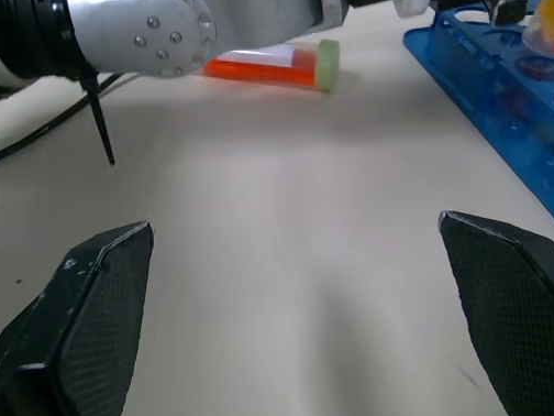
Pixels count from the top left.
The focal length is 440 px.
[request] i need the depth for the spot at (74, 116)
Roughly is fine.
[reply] 28 centimetres
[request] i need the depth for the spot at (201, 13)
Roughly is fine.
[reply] 18 centimetres
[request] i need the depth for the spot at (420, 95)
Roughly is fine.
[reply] 30 centimetres
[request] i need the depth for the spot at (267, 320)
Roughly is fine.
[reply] 18 centimetres
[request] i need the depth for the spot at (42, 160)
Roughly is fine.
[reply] 25 centimetres
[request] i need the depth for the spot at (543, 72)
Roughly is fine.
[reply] 24 centimetres
